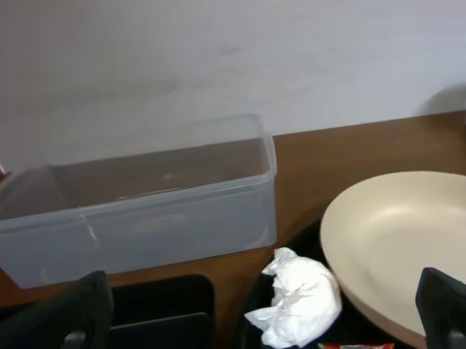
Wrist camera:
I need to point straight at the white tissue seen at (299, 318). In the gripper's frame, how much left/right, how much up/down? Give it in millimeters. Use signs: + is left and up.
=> (-25, -132)
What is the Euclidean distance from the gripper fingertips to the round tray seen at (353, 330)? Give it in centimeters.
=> 19.5
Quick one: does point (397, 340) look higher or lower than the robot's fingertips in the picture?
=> lower
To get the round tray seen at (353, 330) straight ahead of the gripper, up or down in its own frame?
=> down
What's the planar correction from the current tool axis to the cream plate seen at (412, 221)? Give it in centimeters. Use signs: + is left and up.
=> (-16.0, -12.6)
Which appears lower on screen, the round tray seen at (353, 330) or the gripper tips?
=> the round tray seen at (353, 330)
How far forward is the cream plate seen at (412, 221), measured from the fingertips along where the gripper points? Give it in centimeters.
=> 21.9
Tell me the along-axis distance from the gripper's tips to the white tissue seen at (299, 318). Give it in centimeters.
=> 9.8
